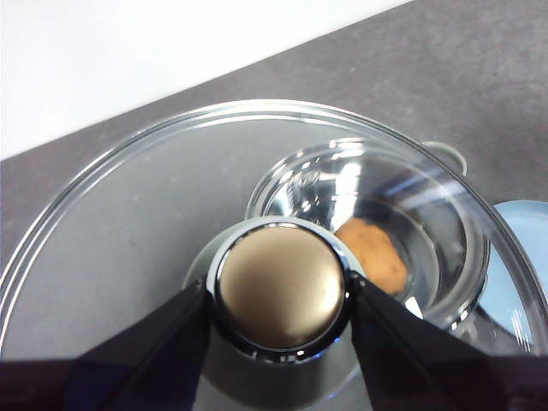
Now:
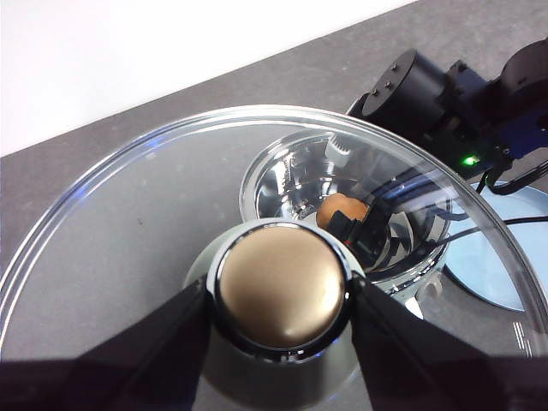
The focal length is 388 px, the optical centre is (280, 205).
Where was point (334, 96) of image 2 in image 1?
[342, 101]
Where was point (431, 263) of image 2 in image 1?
[468, 308]
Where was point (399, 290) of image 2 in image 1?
hidden
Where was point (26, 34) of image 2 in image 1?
[2, 37]
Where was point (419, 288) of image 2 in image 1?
hidden
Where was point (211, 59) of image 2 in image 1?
[207, 60]
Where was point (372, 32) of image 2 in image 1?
[381, 30]
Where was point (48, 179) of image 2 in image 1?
[30, 194]
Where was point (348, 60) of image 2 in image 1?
[356, 60]
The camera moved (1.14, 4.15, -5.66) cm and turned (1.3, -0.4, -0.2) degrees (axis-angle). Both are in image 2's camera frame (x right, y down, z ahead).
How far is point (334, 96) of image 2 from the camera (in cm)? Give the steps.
Match in image 1: (342, 101)
Lens distortion: small
Without the rotation = (342, 101) rotated by (-1.3, 0.4, 0.2) degrees = (345, 110)
Parallax in y = 110 − 96 = 14 px
Pixels from centre = 110 − 205 = -95 px
Depth = (focal length × move down − pixels from centre × move ahead) / parallax = (388 × 4.15 − (-95) × (-5.66)) / 14 = (1610.2 − 537.7) / 14 = 1072.5 / 14 = 76.6 cm
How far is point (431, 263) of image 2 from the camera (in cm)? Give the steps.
Match in image 1: (468, 308)
Lens distortion: small
Without the rotation = (468, 308) rotated by (-1.3, 0.4, 0.2) degrees = (472, 319)
Parallax in y = 319 − 263 = 56 px
Pixels from centre = 319 − 205 = 114 px
Depth = (focal length × move down − pixels from centre × move ahead) / parallax = (388 × 4.15 − 114 × (-5.66)) / 56 = (1610.2 − (-645.24)) / 56 = 2255.44 / 56 = 40.3 cm
